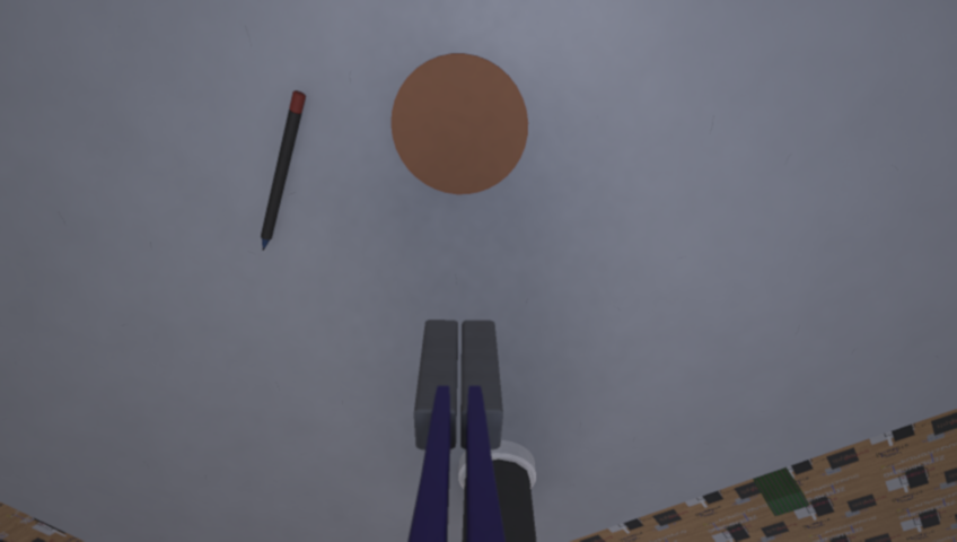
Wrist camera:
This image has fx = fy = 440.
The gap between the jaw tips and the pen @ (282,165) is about 10 in.
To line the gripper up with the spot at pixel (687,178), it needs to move 7 in right.
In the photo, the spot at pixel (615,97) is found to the right of the gripper.
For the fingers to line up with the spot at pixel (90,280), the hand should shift 13 in left.
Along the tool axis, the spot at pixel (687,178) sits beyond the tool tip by 8 in.
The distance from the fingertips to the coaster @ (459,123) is 9 in.
